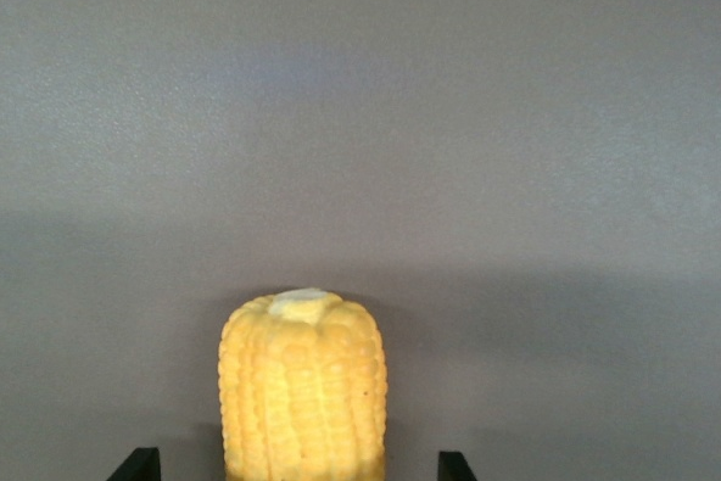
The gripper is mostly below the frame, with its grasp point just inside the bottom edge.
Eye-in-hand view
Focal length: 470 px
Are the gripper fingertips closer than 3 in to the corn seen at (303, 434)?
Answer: yes
